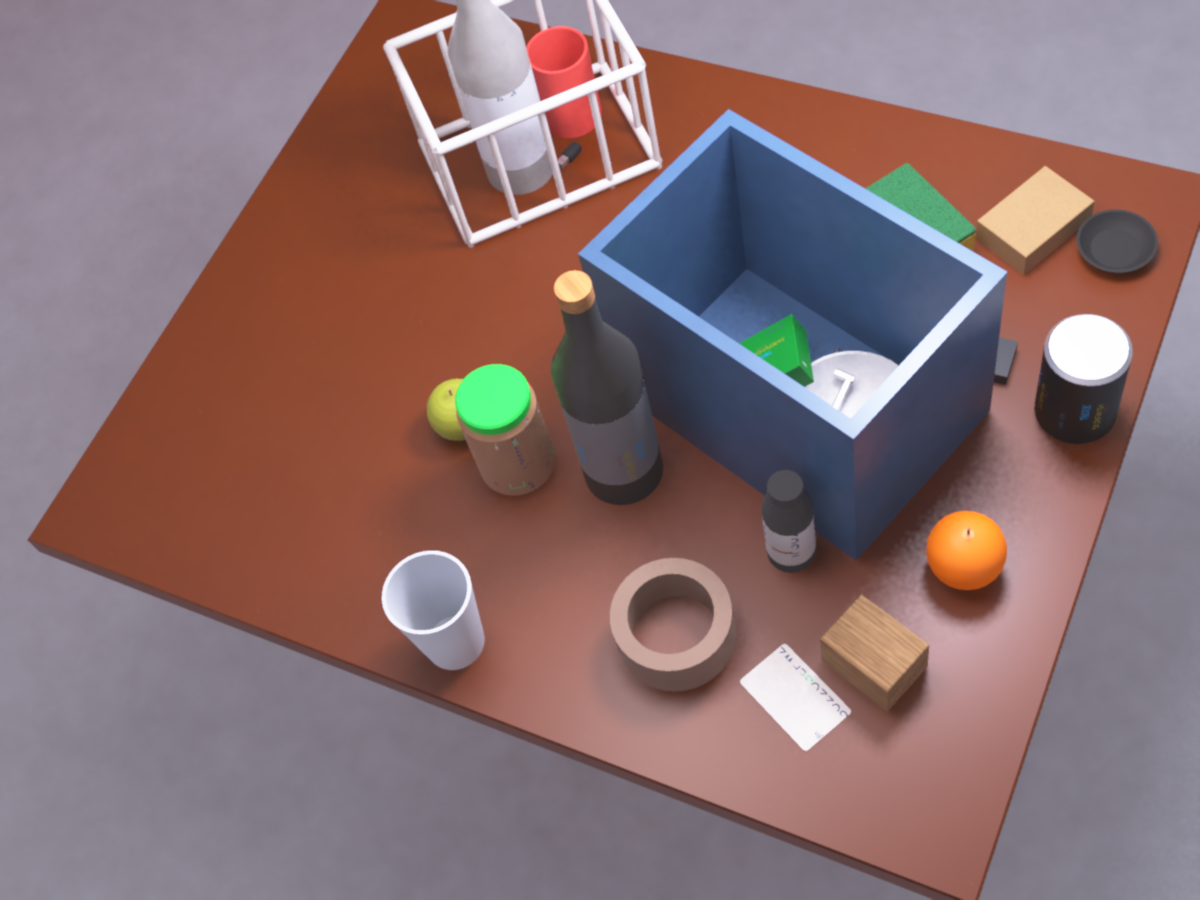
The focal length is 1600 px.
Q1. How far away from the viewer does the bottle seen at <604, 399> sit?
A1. 4.4 feet.

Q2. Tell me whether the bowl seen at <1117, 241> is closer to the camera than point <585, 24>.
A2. Yes.

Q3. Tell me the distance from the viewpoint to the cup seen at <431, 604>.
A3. 4.7 feet.

